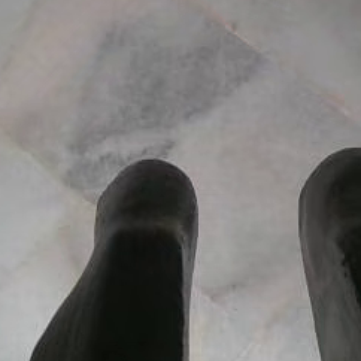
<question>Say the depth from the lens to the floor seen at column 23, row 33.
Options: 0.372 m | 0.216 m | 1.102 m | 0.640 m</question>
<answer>0.640 m</answer>
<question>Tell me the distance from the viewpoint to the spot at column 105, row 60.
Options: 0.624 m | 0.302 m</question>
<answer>0.624 m</answer>
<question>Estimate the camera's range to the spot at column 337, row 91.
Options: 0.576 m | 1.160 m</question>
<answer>0.576 m</answer>
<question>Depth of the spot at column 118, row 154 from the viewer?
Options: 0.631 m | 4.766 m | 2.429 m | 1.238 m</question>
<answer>0.631 m</answer>
